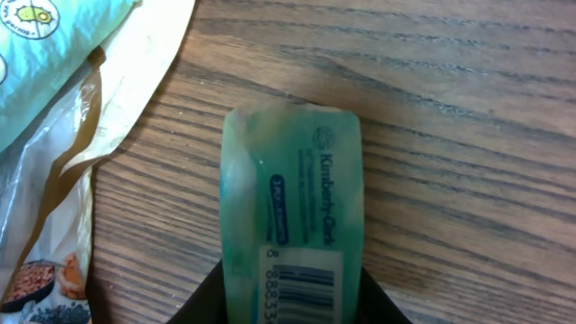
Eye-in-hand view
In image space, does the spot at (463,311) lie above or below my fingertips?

below

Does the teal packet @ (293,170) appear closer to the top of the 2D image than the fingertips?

yes

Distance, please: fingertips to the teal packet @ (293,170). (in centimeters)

about 4.3 centimeters

